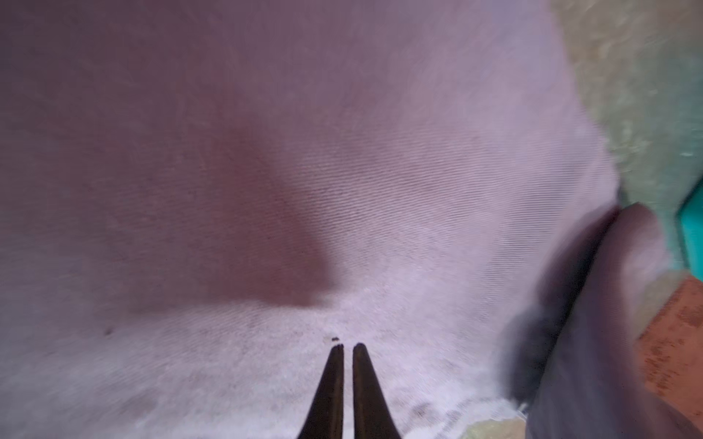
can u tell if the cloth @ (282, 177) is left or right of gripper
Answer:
Left
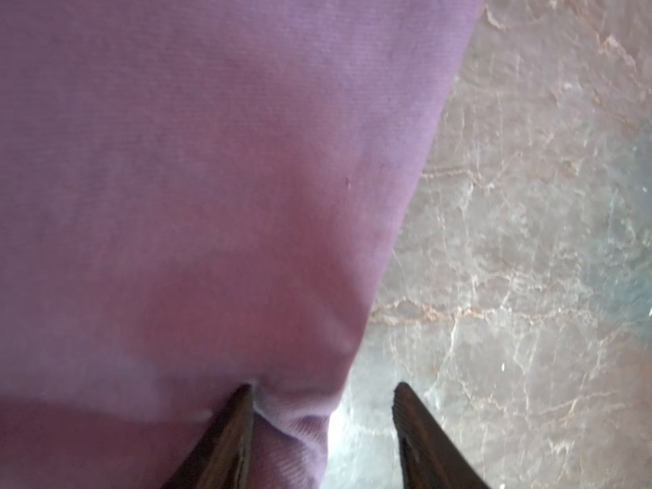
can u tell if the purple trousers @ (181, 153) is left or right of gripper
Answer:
Left
